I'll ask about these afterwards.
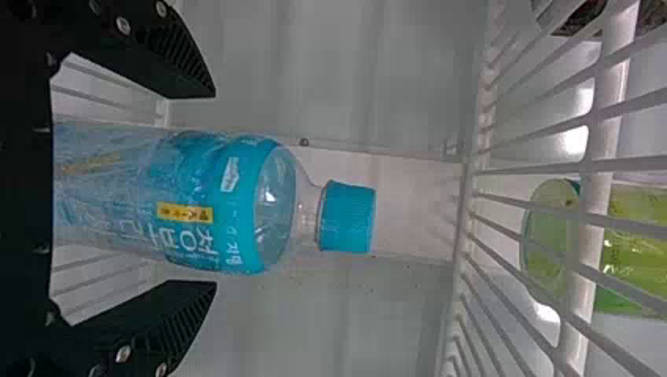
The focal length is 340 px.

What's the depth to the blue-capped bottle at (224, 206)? 12.9 centimetres, roughly.
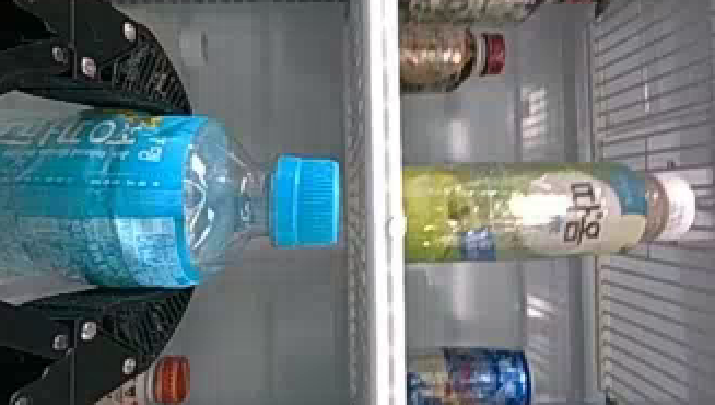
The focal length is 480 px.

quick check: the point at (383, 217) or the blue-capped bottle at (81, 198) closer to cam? The blue-capped bottle at (81, 198) is nearer.
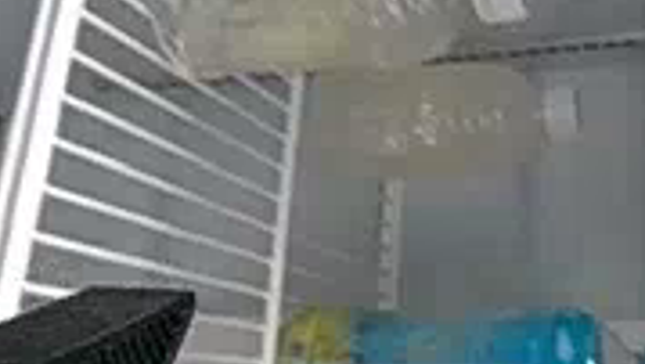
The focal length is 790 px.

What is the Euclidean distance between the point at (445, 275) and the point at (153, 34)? My estimate is 30.0 centimetres.
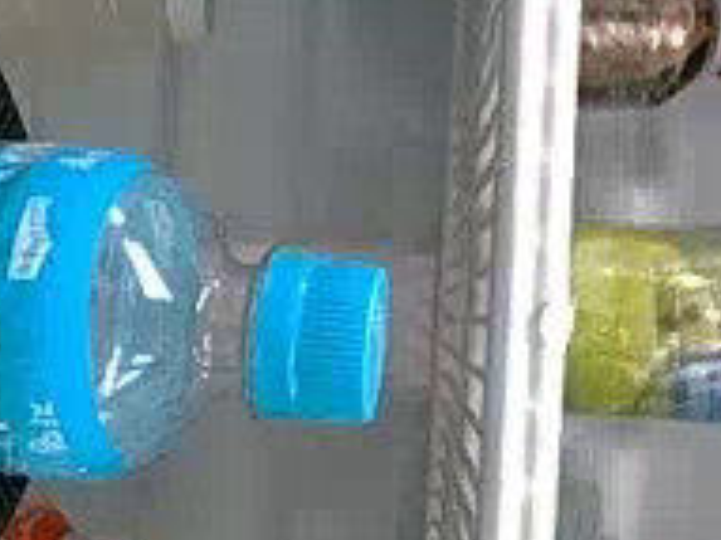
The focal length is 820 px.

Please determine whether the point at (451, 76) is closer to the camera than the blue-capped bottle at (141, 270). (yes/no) no
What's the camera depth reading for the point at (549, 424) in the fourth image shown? It's about 17.0 centimetres away.
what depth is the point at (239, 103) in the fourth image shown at The depth is 52.9 centimetres.
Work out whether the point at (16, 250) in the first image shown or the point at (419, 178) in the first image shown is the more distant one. The point at (419, 178) in the first image shown is the more distant one.
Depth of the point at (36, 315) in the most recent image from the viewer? About 13.5 centimetres from the camera.
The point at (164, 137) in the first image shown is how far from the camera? Its depth is about 15.0 centimetres.
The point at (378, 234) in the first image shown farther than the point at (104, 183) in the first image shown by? Just about 15.5 centimetres.
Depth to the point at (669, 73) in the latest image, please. 38.2 centimetres, roughly.
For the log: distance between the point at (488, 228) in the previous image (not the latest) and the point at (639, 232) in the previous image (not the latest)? 10.7 centimetres
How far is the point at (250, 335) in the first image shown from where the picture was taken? I'd estimate 32.7 centimetres.
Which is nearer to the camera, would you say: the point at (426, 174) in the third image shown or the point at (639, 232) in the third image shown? That would be the point at (426, 174) in the third image shown.
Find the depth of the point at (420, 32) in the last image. Close to 52.5 centimetres.
